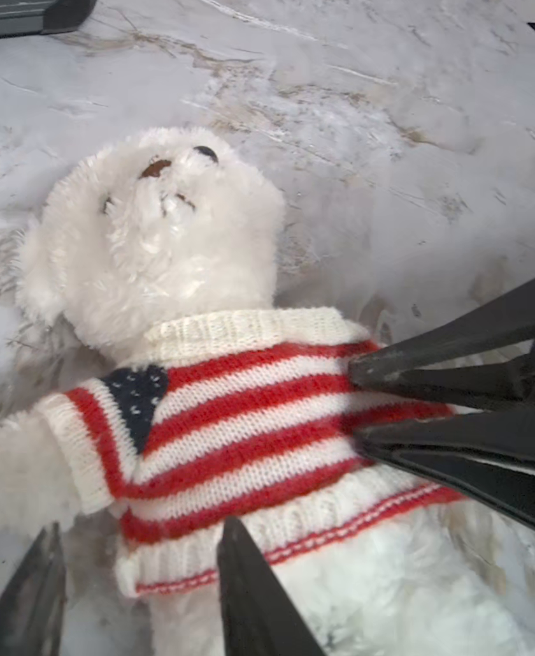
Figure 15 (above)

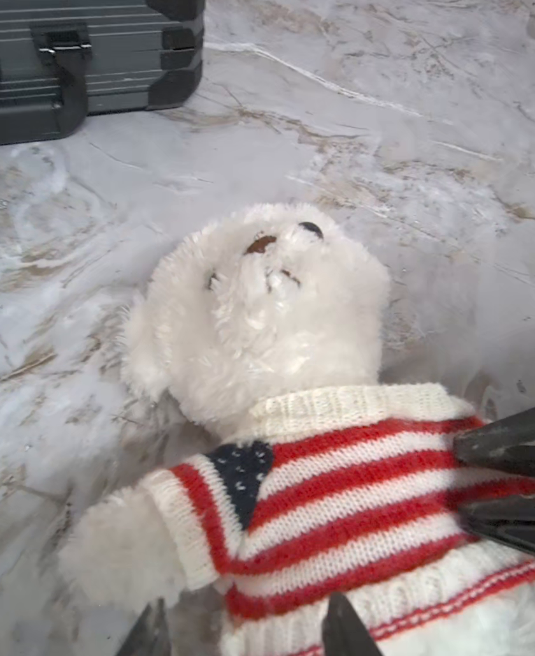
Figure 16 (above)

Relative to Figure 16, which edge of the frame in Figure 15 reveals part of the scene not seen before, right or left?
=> right
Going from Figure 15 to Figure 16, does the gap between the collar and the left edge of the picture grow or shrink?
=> grow
